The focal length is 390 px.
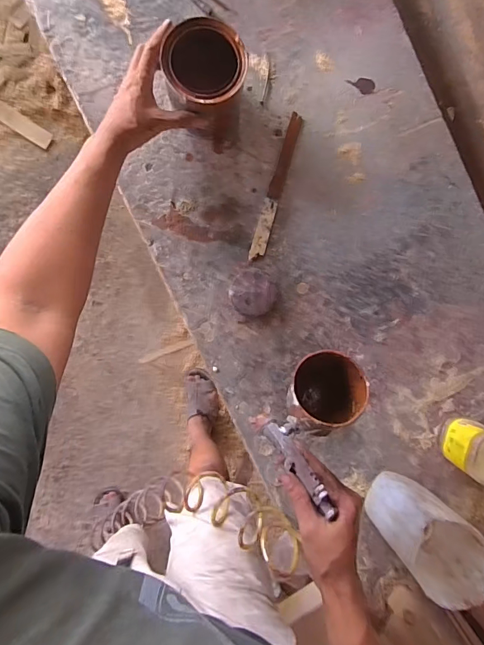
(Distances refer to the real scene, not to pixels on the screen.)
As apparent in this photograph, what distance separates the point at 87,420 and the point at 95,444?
9.6 cm

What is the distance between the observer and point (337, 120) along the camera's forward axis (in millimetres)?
612

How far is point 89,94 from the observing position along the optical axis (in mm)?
573

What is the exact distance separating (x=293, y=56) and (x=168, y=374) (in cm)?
110.9

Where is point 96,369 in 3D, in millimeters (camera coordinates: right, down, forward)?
(-506, 157, 1377)

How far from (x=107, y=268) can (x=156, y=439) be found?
2.140ft

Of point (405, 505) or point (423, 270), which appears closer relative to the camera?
point (405, 505)

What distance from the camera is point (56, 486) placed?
140.1 cm

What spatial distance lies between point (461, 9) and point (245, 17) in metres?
0.365

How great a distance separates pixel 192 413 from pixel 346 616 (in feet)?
3.317

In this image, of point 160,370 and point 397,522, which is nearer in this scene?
point 397,522

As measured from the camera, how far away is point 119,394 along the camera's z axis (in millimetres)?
1437

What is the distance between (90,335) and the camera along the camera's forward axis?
1.326m

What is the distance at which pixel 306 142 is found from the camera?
24.18 inches

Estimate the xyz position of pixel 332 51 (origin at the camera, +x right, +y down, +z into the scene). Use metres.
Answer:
(0.152, -0.458, 0.601)

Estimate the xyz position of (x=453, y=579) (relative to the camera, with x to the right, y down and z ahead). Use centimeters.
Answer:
(31.6, 38.0, 61.0)

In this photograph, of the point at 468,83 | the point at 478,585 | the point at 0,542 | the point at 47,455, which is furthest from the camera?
the point at 47,455

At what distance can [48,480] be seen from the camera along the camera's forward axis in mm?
1374

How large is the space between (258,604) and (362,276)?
1.741 ft

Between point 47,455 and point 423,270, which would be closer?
point 423,270

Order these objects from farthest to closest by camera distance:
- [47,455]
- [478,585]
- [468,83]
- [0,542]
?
[47,455] > [468,83] > [478,585] > [0,542]

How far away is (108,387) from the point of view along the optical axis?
141.6 cm

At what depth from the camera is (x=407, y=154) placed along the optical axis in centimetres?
62.6
